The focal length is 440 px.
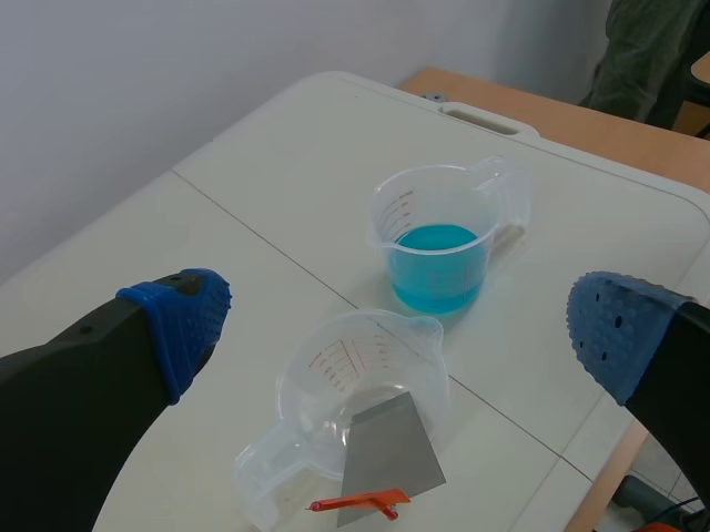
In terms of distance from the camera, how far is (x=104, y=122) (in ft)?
1.964

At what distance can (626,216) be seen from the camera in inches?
14.74

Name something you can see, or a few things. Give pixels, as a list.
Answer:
- metal plate (387, 448)

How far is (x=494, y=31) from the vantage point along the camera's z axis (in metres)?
1.130

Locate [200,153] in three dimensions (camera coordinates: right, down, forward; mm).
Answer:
(-208, -161, 570)

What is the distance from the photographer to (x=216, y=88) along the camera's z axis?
685 millimetres

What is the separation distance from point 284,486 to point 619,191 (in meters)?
0.375

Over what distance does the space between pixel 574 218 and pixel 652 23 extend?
3.031 feet

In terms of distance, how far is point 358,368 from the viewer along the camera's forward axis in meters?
0.307

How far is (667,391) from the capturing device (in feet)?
0.264

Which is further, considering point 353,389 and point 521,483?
point 353,389

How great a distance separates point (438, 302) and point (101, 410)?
0.910ft

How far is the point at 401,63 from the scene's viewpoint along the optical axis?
93.9 centimetres

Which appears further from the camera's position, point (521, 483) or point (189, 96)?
point (189, 96)

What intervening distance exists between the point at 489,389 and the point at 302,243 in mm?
225

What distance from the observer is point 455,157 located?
466 millimetres

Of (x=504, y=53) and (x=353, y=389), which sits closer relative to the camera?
(x=353, y=389)

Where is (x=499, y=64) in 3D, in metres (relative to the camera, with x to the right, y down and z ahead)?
(0.397, -0.594, 1.218)
